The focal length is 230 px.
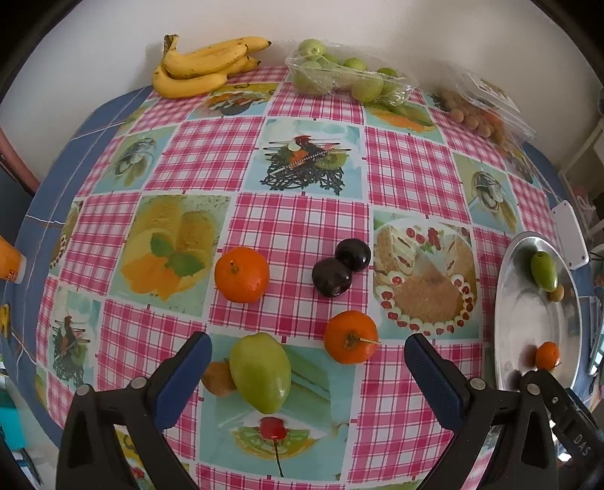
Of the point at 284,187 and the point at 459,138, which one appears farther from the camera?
the point at 459,138

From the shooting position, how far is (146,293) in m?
0.169

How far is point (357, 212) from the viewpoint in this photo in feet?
0.655

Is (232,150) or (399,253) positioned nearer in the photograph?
(399,253)

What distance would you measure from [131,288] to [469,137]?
482 mm

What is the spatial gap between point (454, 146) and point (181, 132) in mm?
371

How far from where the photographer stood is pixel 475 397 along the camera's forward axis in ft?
0.177

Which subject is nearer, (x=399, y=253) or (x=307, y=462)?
(x=307, y=462)

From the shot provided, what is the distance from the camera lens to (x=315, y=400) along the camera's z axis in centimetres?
14.8

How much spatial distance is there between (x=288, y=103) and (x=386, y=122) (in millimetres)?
132

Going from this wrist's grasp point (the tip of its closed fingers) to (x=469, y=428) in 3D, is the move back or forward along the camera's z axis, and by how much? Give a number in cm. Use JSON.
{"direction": "back", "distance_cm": 8.8}

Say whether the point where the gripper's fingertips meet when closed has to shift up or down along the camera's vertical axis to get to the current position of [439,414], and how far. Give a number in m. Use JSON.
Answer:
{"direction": "down", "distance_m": 0.022}

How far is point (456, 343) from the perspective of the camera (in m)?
0.162

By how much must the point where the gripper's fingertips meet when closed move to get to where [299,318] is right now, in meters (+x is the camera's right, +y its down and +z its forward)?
(-0.005, 0.005, 0.038)

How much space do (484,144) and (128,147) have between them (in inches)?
21.95

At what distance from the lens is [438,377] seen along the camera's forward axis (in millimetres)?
71

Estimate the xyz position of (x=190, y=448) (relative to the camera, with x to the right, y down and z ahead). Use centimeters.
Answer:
(-9.3, 14.7, 12.5)

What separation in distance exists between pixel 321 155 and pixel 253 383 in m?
0.216

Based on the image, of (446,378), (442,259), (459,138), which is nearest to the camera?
(446,378)

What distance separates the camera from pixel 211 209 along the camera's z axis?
0.198 metres

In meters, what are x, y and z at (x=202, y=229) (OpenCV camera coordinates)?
(-0.092, -0.032, 0.191)

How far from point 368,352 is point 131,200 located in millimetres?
279

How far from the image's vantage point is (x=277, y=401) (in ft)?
0.404

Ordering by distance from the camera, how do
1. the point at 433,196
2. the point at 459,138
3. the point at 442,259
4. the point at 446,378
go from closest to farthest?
the point at 446,378
the point at 442,259
the point at 433,196
the point at 459,138

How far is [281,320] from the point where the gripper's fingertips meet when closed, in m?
0.042

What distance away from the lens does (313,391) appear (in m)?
0.150

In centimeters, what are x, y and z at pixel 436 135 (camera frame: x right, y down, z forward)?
(18.1, -18.0, 24.6)
